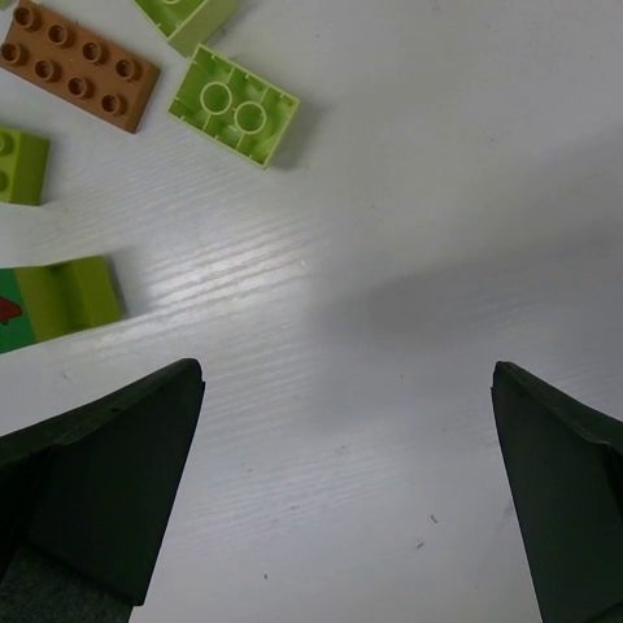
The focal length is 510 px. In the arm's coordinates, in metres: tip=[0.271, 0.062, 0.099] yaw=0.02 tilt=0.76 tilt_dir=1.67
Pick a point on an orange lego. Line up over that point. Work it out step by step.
Orange lego: at (48, 51)
Spot straight below the gripper: (368, 328)
Gap right in the image ≈ -0.138 m
Gap up in the image ≈ 0.122 m
Image right, in the arm's axes = (cos(yaw), sin(yaw)) = (cos(0.02), sin(0.02)) = (1.000, 0.020)
Image up, in the arm's axes = (-sin(yaw), cos(yaw)) = (-0.020, 1.000)
Move = gap right * image right + gap up * image up = -0.138 * (1.000, 0.020) + 0.122 * (-0.020, 1.000) = (-0.140, 0.119) m
Target = tip + move = (0.271, 0.062) + (-0.140, 0.119) = (0.131, 0.181) m
Distance to move = sqrt((-0.140)^2 + 0.119^2) = 0.184 m
Lined up to begin with (within 0.02 m)? 0.184 >= 0.02, so no
